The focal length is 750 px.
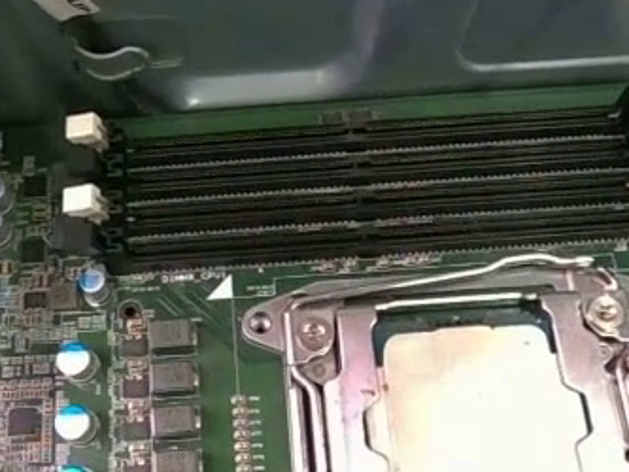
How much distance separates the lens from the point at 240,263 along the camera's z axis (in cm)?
19.2

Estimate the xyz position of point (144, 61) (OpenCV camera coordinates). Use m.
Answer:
(-0.044, -0.045, 0.191)

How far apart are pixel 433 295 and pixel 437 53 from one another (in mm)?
64

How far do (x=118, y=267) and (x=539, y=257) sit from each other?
0.105 m

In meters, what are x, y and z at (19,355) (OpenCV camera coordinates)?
(-0.073, 0.030, 0.178)

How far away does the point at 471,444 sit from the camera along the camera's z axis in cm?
17.0

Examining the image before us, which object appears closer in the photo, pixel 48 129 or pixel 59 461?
pixel 59 461

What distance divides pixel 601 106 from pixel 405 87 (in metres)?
0.053

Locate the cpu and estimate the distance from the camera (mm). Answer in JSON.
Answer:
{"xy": [476, 423], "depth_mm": 171}

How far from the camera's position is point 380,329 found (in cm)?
18.4

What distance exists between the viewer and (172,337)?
0.176 m

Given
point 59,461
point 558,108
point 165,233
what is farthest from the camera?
point 558,108

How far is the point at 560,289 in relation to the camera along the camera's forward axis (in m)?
0.189

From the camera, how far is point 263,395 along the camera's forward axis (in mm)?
178

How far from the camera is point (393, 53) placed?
0.662 ft

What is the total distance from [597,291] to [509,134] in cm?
4.8

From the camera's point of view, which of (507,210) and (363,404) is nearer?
(363,404)

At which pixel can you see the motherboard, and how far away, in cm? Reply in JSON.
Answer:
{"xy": [201, 204], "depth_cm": 19.4}

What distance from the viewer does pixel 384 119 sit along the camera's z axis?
0.679ft
